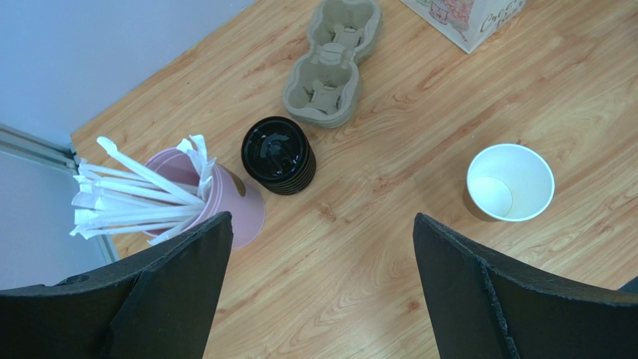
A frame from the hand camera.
- quick q: the point at (x=81, y=183) farther from cam than the point at (x=304, y=227)? Answer yes or no.
- No
- What depth would a depth sensor at the camera report for the point at (x=350, y=88)?
- About 45.1 cm
- When you look at this picture and think about how far things are from the camera, which would you say is nearer, the point at (x=80, y=92) or the point at (x=538, y=308)?
- The point at (x=538, y=308)
- Is the point at (x=154, y=90) less than 20 cm out from the lens? Answer yes or no.
- No
- Less than 70 cm between the lens and the point at (x=486, y=17)? Answer yes or no.
- Yes
- What's the length of the vector from the point at (x=81, y=183) to the point at (x=80, y=92)?
- About 34.4 cm
